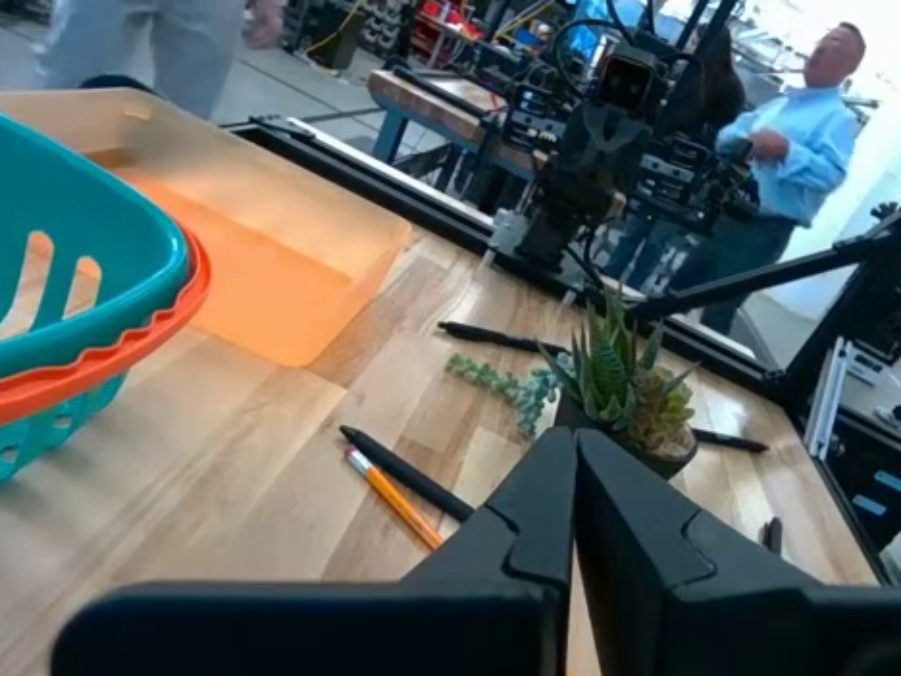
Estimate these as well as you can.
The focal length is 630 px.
**Question:** how far do the fingers have to go forward to get to the teal basket located at (x=24, y=185)
[A] 30.9 centimeters
[B] 21.1 centimeters
**Answer:** [B] 21.1 centimeters

**Question:** the 3d offset from hand to the pencil located at (x=382, y=484) in hand frame
[A] 9.2 centimeters left, 13.5 centimeters down, 20.9 centimeters forward
[B] 9.2 centimeters right, 13.5 centimeters down, 20.9 centimeters forward
[C] 9.2 centimeters left, 13.5 centimeters up, 20.9 centimeters forward
[D] 9.2 centimeters right, 13.5 centimeters up, 20.9 centimeters forward
**Answer:** [A] 9.2 centimeters left, 13.5 centimeters down, 20.9 centimeters forward

**Question:** State the lateral offset of the teal basket located at (x=24, y=185) with respect to the gripper tips.
[A] 25.4 centimeters right
[B] 25.4 centimeters left
**Answer:** [B] 25.4 centimeters left

**Question:** I'd like to know the vertical offset, gripper frame, from my fingers' line to the teal basket located at (x=24, y=185).
[A] 2.9 centimeters up
[B] 2.9 centimeters down
**Answer:** [A] 2.9 centimeters up

